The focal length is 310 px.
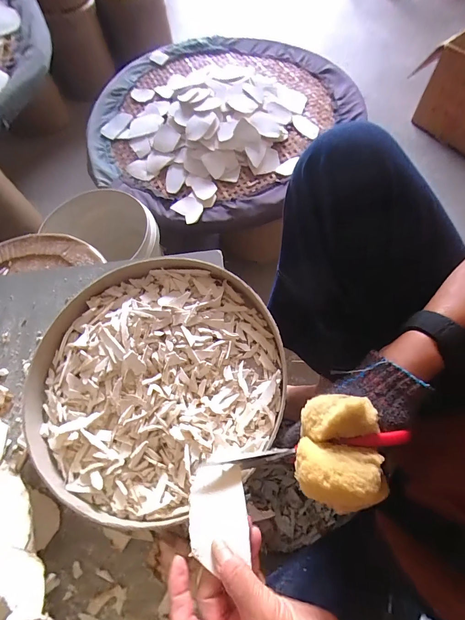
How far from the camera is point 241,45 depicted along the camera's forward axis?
964 mm

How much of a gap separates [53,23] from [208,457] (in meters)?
1.616

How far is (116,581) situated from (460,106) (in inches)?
58.55

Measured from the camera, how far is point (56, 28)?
1.172m

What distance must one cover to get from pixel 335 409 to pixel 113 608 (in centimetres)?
30.5

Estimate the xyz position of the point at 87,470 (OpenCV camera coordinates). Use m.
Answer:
(-0.158, 0.175, 0.332)

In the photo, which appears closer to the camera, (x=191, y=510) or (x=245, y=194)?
(x=191, y=510)

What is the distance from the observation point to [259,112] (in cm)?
81.9

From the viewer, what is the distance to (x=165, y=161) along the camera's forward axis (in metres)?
0.878

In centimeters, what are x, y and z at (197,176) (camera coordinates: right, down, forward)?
(-9.5, -36.5, 83.7)

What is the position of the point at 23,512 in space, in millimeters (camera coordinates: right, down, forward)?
(-203, 197, 296)

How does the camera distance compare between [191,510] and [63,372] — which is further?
[63,372]

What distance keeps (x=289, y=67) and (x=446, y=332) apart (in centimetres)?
102.3

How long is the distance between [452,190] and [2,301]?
4.859 ft

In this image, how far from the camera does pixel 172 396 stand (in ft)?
1.180

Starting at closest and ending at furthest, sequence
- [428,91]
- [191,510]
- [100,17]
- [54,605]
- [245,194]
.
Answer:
[191,510], [54,605], [245,194], [428,91], [100,17]

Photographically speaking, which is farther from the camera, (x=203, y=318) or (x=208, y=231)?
(x=208, y=231)

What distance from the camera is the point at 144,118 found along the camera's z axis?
0.955 m

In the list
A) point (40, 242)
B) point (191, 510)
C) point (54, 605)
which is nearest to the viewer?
point (191, 510)

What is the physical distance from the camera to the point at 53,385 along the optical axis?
39.0 centimetres

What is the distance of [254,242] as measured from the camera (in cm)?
88.2

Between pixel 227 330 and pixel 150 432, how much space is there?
149 mm

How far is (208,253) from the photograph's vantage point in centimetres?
47.1
